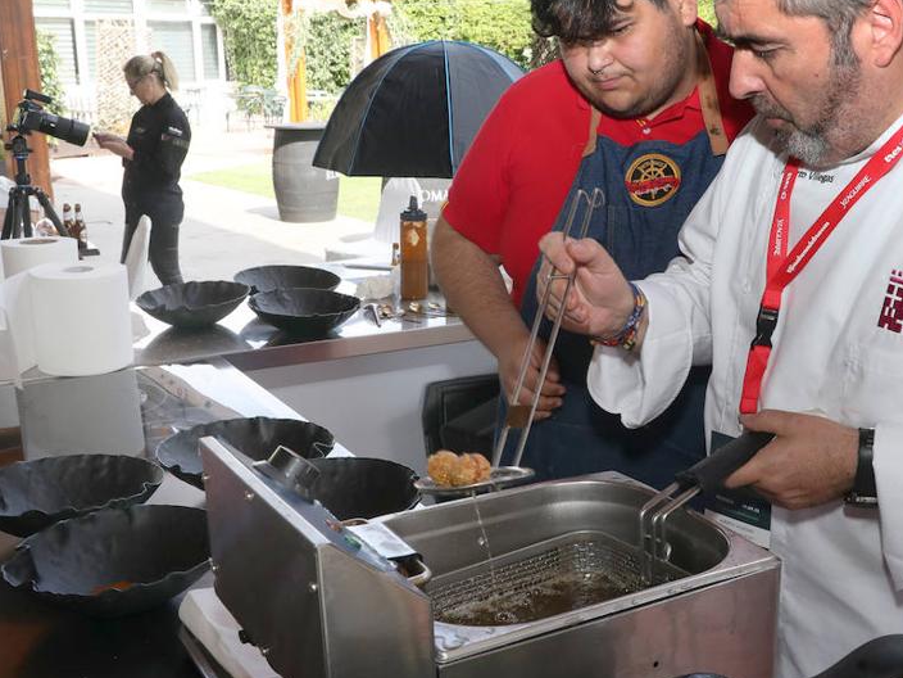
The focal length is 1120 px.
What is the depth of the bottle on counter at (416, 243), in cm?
335.5
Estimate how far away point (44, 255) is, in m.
2.559
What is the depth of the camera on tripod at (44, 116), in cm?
339.8
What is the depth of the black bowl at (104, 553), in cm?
147.0
